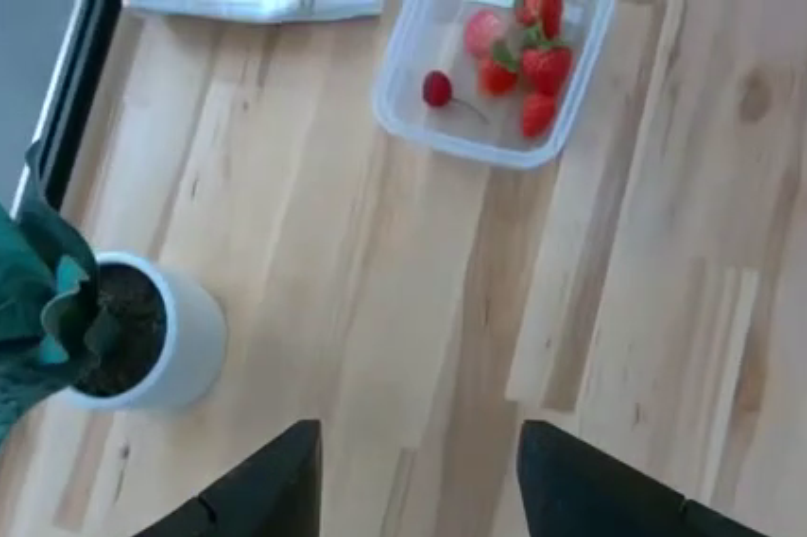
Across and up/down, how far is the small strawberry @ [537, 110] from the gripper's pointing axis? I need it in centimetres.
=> 9.2 centimetres to the right / 6.4 centimetres up
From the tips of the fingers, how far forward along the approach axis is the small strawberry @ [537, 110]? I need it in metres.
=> 0.326 metres
